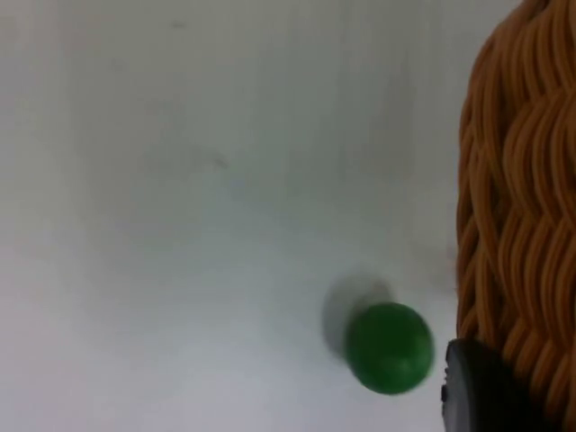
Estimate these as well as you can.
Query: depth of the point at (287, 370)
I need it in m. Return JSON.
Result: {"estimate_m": 0.270}
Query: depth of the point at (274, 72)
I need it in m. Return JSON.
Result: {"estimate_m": 0.249}
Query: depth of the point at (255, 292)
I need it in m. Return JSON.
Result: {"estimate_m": 0.258}
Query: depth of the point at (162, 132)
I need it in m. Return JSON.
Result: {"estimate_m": 0.234}
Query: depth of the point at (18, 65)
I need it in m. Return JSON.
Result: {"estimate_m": 0.210}
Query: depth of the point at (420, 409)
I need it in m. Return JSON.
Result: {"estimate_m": 0.305}
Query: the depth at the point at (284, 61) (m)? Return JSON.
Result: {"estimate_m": 0.250}
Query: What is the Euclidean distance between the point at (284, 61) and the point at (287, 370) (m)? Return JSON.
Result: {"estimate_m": 0.146}
